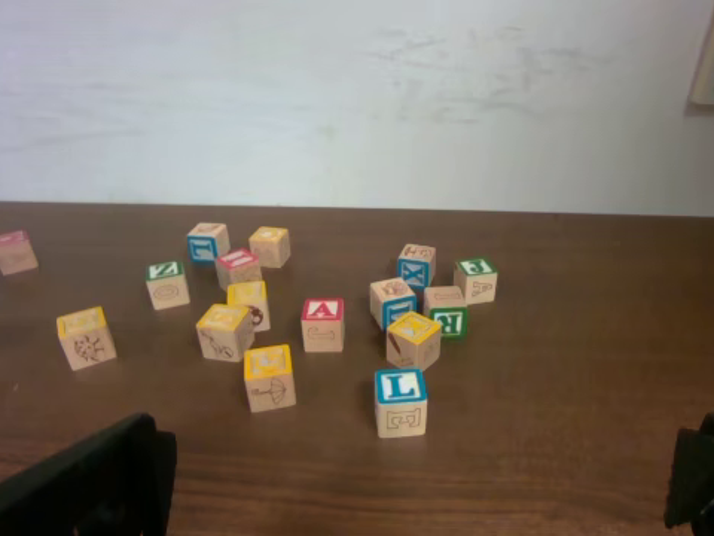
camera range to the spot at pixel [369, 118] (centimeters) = 58.4
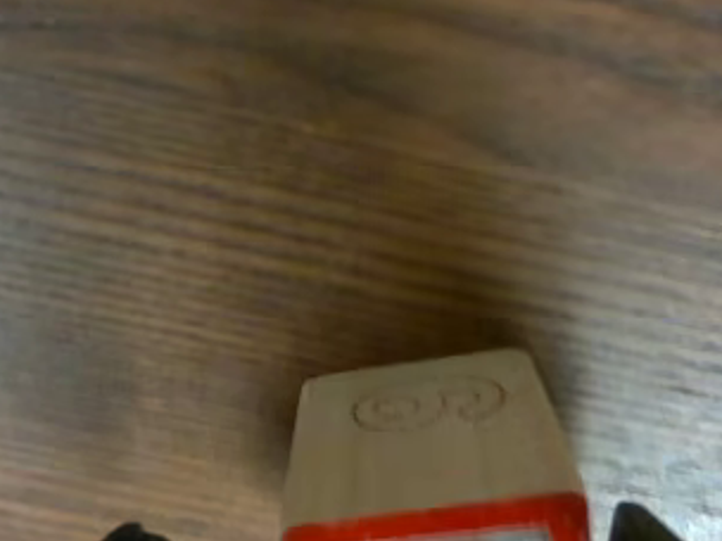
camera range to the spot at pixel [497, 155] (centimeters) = 9.1
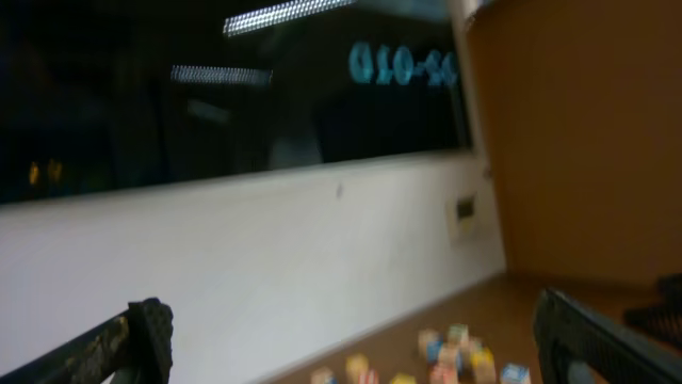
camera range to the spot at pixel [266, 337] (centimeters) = 68.1
